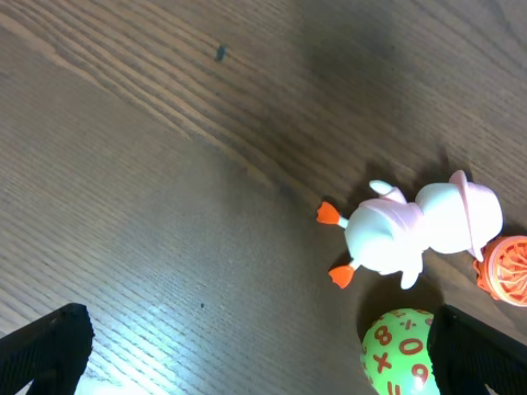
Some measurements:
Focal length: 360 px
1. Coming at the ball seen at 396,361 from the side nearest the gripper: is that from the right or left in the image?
left
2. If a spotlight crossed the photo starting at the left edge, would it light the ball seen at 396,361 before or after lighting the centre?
after
